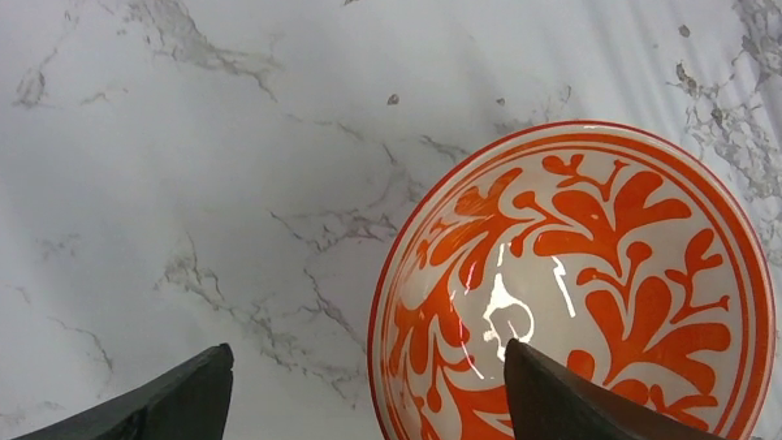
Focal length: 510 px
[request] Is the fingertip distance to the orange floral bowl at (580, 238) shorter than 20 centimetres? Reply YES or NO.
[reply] YES
